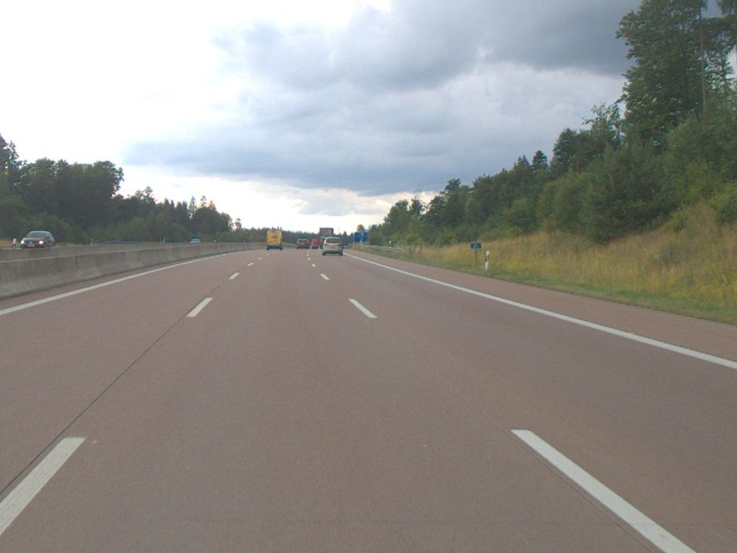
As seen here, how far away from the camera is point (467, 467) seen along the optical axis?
718 centimetres

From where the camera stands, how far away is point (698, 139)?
60.5 metres

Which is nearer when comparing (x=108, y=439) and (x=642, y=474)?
(x=642, y=474)

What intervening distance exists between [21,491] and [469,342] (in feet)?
33.0

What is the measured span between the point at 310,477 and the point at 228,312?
14338mm

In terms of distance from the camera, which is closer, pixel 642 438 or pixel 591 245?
pixel 642 438

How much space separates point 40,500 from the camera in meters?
6.00

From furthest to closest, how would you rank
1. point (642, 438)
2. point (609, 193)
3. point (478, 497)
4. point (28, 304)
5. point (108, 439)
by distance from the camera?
point (609, 193) → point (28, 304) → point (642, 438) → point (108, 439) → point (478, 497)

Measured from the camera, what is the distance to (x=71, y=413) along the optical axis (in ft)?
29.0

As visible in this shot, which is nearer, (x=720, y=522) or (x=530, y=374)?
(x=720, y=522)

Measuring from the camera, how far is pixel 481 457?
295 inches

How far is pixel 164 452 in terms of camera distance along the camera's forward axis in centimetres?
733

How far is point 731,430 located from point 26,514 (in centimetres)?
578

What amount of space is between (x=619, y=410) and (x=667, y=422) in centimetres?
63

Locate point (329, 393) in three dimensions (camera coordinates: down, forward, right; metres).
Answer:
(1.09, 10.39, -0.38)

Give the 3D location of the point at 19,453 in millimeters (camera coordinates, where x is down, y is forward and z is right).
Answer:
(1179, 7240, -2435)

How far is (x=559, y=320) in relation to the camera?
66.1ft

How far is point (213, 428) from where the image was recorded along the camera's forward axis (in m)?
8.37

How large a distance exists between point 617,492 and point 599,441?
1.63 m

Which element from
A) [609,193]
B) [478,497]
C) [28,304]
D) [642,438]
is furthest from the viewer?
[609,193]

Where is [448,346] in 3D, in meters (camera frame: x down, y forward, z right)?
(0.94, 15.02, 1.12)

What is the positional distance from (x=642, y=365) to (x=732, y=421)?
4.16 m

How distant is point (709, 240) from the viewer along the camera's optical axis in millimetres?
36296
